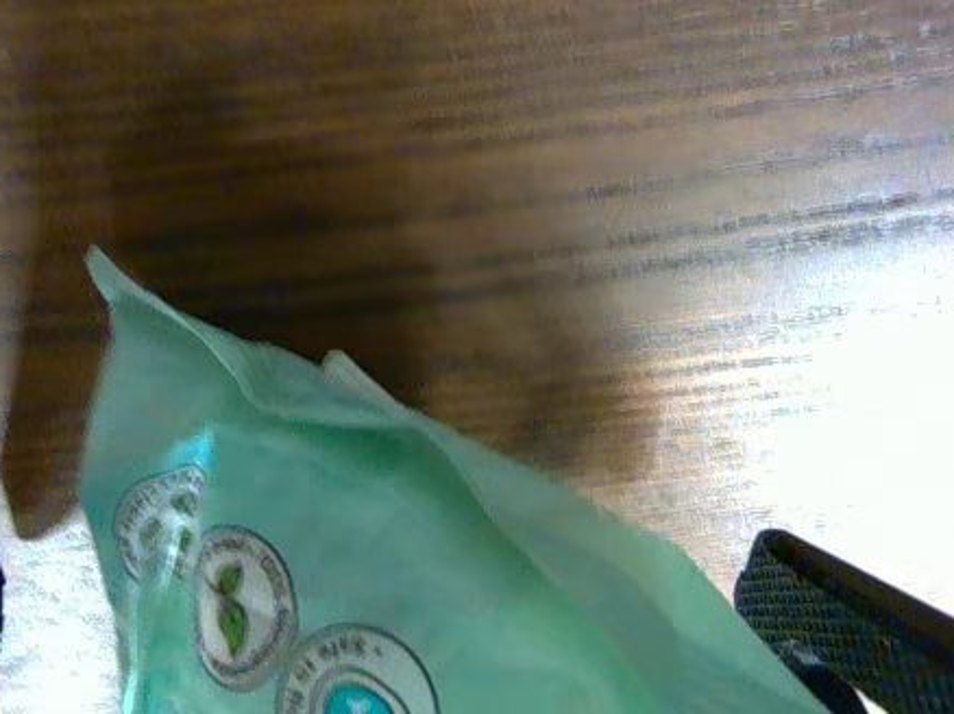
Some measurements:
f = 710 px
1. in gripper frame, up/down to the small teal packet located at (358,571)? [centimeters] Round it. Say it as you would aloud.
Two centimetres up.
